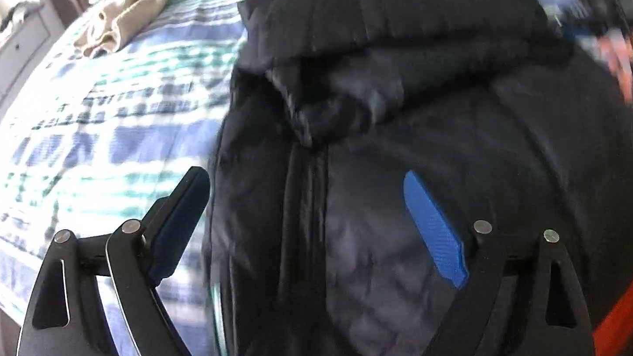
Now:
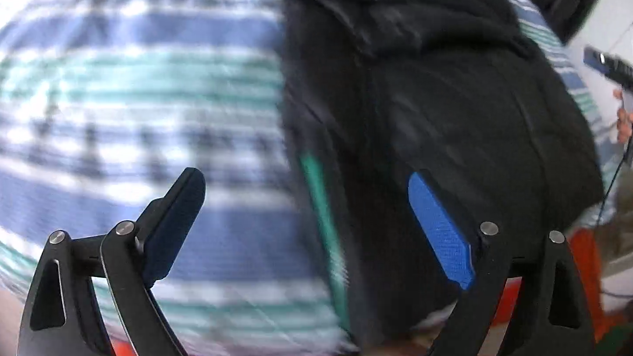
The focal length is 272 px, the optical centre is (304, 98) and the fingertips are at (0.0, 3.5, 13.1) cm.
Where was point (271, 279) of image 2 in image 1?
out of view
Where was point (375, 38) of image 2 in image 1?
[315, 119]
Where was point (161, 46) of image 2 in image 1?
[123, 164]
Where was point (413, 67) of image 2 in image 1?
[372, 145]
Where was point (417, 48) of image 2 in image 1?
[373, 117]
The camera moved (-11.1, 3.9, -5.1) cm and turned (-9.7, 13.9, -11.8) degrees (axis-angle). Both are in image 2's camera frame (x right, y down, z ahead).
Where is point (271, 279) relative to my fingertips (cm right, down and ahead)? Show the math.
Same point in image 1: out of view, so can't triangulate
Estimated depth ≈ 14.1 cm
Right of the camera ≈ -2.1 cm
Down from the camera ≈ 11.2 cm
Offset = (right, down, depth) - fingertips = (-2.1, 11.2, 14.1) - (0.0, 3.5, 13.1) = (-2.1, 7.7, 1.0) cm
Is that point where the fingertips would close? no
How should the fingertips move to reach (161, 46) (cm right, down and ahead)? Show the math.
Same point in image 1: (123, 164)
Lens distortion: too large to triangulate
Estimated depth ≈ 24.1 cm
Right of the camera ≈ -14.4 cm
Down from the camera ≈ -5.2 cm
Offset = (right, down, depth) - fingertips = (-14.4, -5.2, 24.1) - (0.0, 3.5, 13.1) = (-14.4, -8.7, 11.0) cm
Is that point where the fingertips would close? no
